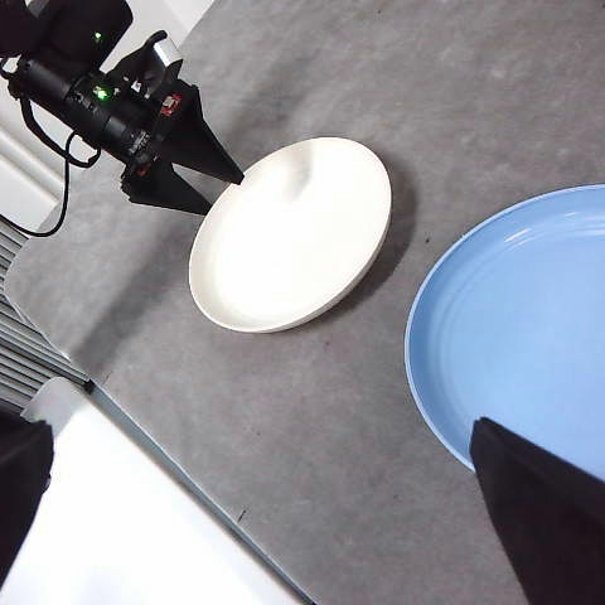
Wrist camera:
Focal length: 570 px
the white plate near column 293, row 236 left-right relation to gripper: Right
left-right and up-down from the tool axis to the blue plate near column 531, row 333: 17 centimetres right; 7 centimetres down
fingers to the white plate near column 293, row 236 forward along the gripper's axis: 39 centimetres
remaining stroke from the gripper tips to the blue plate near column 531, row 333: 22 centimetres
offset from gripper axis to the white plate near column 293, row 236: 3 centimetres right; 6 centimetres down
